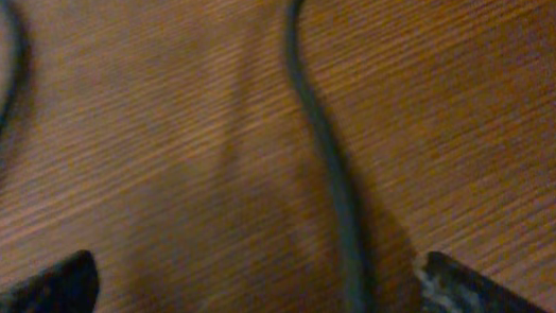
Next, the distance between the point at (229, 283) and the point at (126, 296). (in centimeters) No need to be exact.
3 centimetres
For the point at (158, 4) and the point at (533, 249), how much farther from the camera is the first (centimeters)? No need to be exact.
4 centimetres
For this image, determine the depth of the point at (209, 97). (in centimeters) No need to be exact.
13 centimetres
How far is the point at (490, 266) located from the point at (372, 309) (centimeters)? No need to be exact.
4 centimetres
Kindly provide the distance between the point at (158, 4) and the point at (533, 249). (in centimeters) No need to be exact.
17 centimetres
